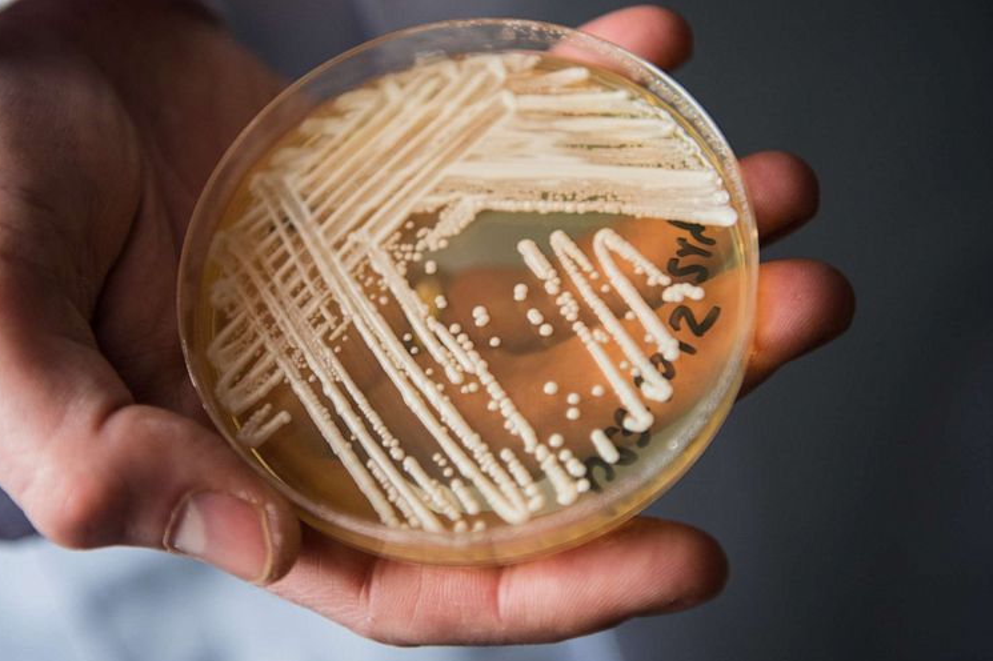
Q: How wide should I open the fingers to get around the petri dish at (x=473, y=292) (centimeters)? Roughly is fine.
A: For the petri dish at (x=473, y=292), the width is 9 cm.
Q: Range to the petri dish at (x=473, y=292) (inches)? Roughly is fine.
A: From the viewpoint of this photo, the petri dish at (x=473, y=292) is 9 in away.
